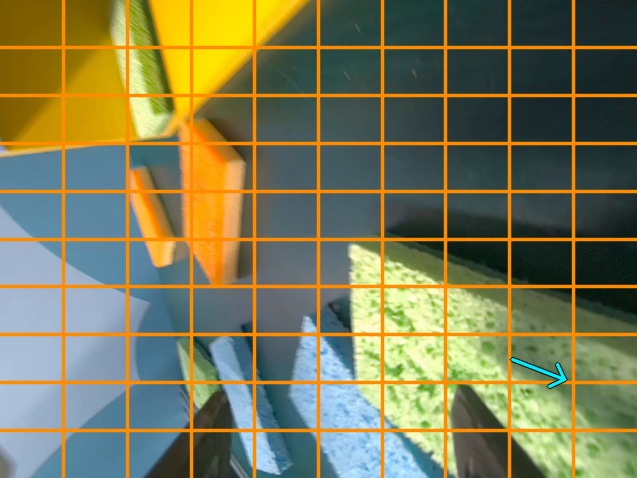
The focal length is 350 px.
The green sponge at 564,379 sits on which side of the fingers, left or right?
I'd say right.

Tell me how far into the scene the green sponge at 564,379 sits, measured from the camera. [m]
Depth: 0.093 meters.

